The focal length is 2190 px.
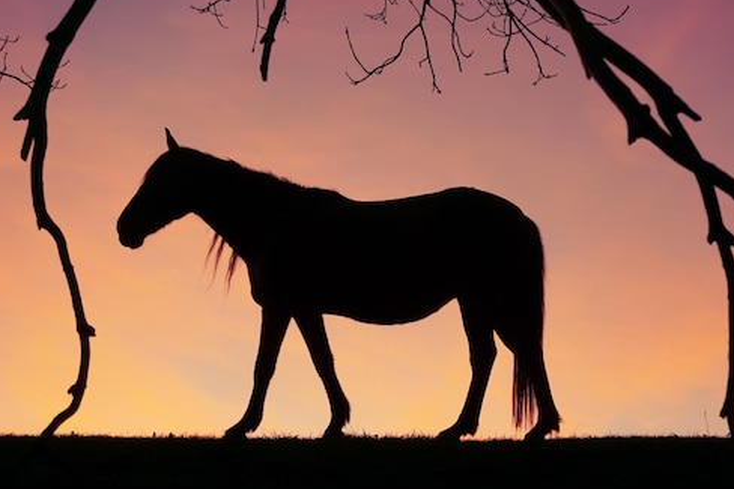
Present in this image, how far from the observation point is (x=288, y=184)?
22202 mm

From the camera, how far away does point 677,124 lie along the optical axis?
7458mm

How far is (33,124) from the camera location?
10376 millimetres

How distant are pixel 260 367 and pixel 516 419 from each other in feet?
8.01

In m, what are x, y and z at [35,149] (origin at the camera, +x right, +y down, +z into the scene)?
(-1.56, -0.45, 10.31)

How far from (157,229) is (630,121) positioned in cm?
1566

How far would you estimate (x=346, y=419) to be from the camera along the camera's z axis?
2044 centimetres

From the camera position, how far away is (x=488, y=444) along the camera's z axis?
1816 centimetres

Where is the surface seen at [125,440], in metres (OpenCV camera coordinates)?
(-2.08, 1.69, 18.87)

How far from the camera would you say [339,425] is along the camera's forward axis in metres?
20.3

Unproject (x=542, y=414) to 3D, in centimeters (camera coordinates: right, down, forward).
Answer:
(161, 156, 2007)

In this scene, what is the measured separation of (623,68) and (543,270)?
1346 centimetres

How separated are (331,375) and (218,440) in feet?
7.91

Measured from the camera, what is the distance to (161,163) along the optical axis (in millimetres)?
22080

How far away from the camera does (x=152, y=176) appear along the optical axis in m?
22.0

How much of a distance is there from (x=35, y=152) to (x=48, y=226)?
1.35 ft

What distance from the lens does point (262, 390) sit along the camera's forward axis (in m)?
20.5
